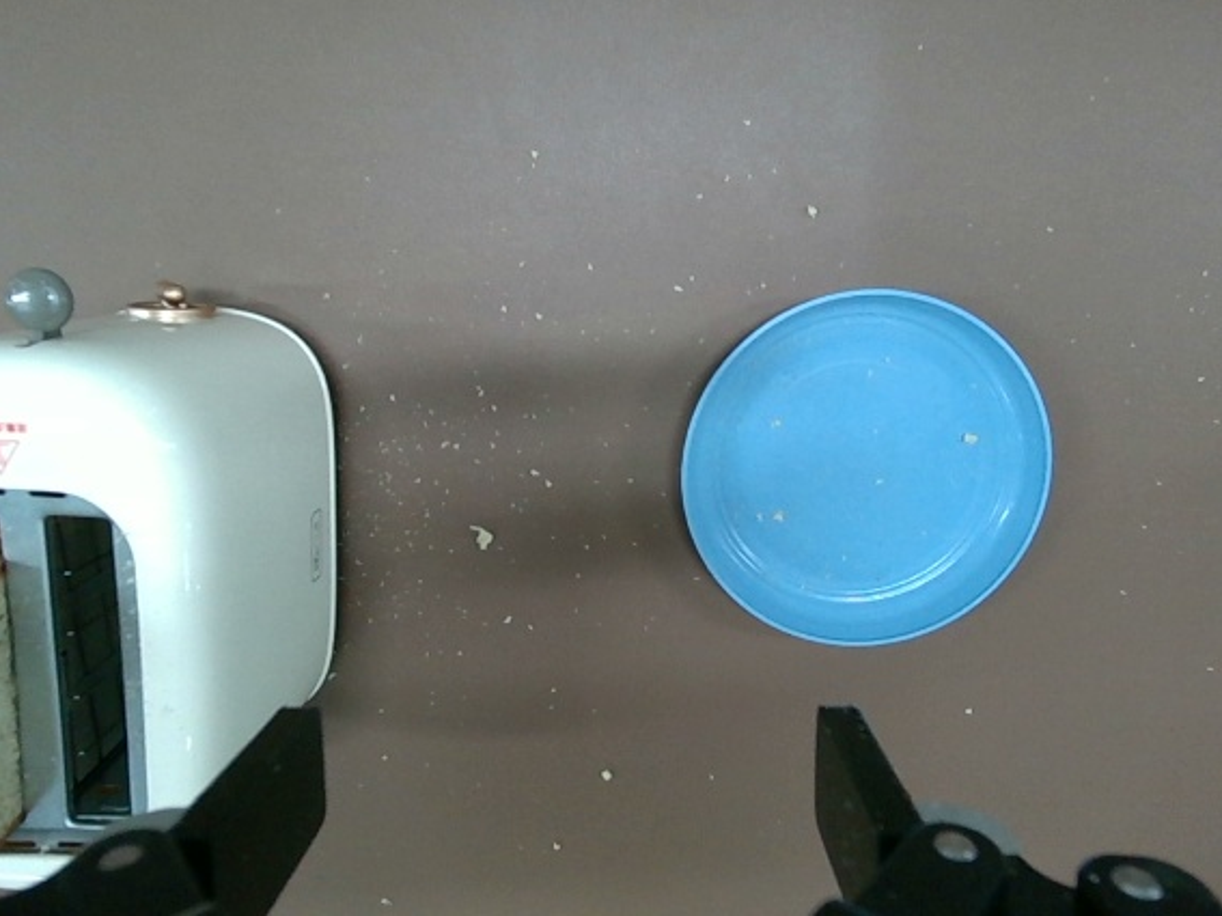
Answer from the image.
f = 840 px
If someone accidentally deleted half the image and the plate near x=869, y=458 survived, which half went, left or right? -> left
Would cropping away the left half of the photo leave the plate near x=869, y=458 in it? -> yes
